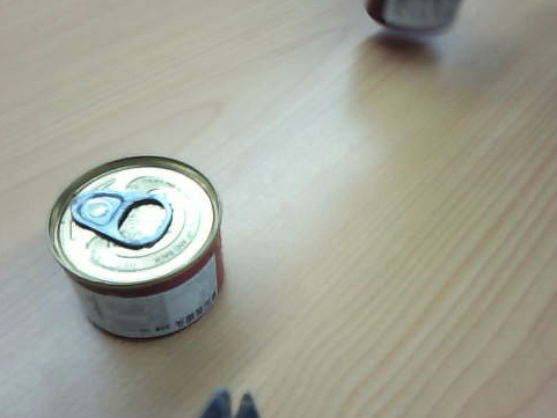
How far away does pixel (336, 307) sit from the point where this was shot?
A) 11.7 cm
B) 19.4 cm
B)
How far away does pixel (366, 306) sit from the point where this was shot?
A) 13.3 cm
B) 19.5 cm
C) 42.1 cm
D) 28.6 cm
B)
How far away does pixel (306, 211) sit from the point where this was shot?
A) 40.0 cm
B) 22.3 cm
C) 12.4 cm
B)
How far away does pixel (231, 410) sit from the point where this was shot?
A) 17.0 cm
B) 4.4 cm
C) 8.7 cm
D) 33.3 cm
A)
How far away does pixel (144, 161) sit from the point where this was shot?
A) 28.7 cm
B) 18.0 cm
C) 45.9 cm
B)
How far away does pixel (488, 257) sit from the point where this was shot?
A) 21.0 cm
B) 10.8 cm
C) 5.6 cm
A)
